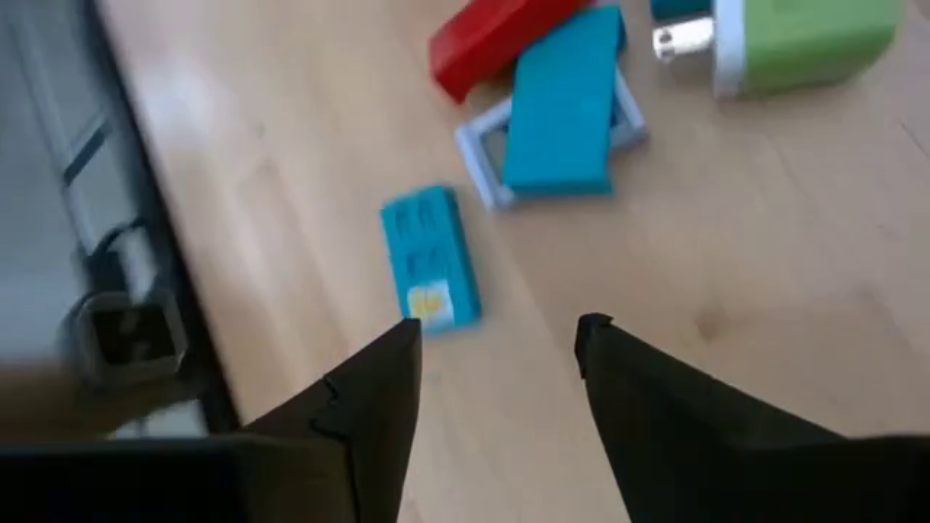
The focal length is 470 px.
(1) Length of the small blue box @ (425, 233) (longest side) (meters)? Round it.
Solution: 0.06 metres
